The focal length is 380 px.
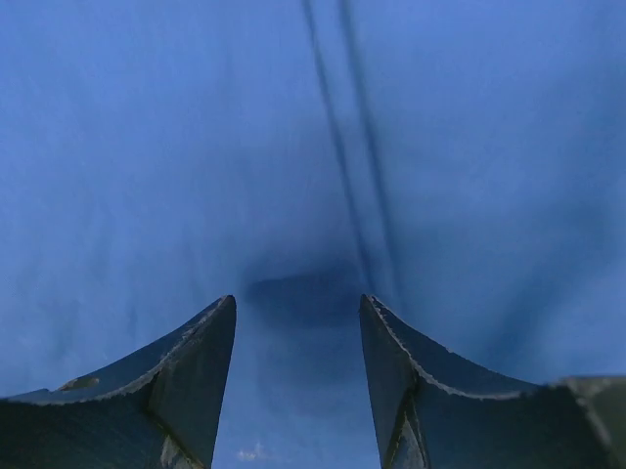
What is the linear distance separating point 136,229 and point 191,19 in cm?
8.4

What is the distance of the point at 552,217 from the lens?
0.127m

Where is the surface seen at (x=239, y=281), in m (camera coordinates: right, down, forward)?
(-0.032, 0.018, 0.153)

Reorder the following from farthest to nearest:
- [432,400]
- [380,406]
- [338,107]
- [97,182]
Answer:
1. [97,182]
2. [338,107]
3. [380,406]
4. [432,400]

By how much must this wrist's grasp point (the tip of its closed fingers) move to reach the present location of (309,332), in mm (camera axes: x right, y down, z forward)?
(4, 13, 3)

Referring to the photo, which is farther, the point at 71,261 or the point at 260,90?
the point at 71,261

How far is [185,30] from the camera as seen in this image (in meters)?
0.138

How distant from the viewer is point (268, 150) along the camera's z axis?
0.141 metres

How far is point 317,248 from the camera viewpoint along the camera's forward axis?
14.5 cm

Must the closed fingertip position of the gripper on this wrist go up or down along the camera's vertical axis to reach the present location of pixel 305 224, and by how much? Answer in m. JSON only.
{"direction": "up", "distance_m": 0.029}

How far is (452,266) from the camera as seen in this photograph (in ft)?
0.457

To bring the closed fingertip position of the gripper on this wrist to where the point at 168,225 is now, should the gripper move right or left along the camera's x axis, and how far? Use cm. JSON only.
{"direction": "left", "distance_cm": 5.3}

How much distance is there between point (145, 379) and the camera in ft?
0.238

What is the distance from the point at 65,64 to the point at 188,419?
145mm

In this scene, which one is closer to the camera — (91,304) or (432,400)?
(432,400)

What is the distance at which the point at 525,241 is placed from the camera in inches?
5.13

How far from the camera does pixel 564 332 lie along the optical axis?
0.128m

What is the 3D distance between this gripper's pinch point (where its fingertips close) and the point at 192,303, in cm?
4.6

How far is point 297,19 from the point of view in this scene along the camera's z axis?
0.427 feet

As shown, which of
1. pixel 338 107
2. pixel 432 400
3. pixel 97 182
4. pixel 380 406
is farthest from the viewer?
pixel 97 182

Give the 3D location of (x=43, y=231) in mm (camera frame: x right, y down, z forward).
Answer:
(-121, -3, 165)

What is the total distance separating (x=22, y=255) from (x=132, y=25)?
0.112 meters

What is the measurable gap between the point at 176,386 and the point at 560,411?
7.3 cm

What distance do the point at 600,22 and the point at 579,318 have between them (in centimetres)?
9.3

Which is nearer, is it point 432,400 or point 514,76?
point 432,400

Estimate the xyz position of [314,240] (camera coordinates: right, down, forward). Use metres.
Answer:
(-0.002, 0.001, 0.145)

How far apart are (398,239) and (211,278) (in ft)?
0.249
